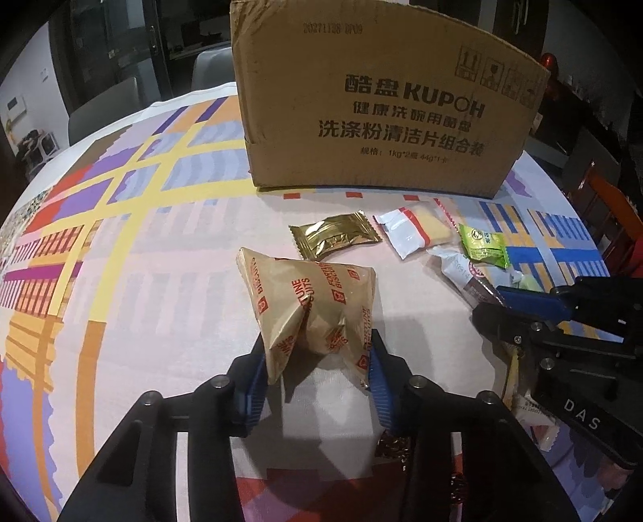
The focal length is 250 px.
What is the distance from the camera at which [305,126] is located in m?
0.14

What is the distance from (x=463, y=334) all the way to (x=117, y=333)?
225 millimetres

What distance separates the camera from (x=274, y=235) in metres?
0.17

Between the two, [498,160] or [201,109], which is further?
[201,109]

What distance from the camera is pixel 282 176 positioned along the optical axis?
17.9 cm

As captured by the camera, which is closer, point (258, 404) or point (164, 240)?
point (258, 404)

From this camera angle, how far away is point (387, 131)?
14.6cm

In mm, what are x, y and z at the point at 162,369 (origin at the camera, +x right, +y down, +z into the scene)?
(-90, 56, 114)

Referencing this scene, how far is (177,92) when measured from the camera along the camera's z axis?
3.432ft

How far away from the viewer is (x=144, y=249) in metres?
0.16

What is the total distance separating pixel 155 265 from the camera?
0.15m

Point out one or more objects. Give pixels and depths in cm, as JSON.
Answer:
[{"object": "colourful patterned cloth", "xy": [140, 209], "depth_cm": 18.7}, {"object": "small dark gold-wrapped sweet", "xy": [395, 445], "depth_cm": 8.6}, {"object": "tan fortune biscuit packet", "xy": [310, 305], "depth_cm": 8.8}]

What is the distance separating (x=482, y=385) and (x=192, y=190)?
26.9 centimetres

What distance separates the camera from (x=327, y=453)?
96 millimetres

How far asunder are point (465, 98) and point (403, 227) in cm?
10.8

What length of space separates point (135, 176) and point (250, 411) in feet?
0.98

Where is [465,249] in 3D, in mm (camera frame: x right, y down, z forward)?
(111, -17, 162)

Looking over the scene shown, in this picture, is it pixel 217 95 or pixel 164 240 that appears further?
pixel 217 95
